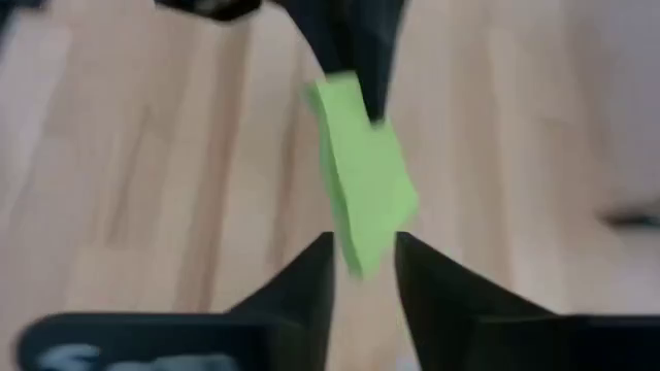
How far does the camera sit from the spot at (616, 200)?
305 millimeters
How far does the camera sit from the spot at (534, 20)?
352 millimeters
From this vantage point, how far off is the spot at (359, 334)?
241 millimeters
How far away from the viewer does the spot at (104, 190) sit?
242 millimeters
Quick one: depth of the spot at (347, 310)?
244 millimeters
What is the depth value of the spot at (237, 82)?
280 millimeters
